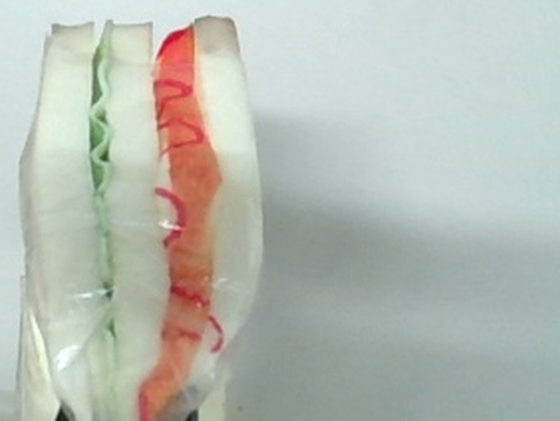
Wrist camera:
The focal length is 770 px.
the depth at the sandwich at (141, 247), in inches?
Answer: 6.0
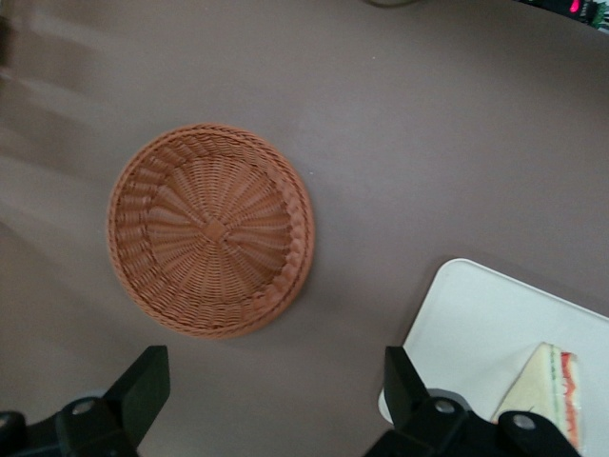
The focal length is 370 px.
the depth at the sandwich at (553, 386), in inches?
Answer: 19.3
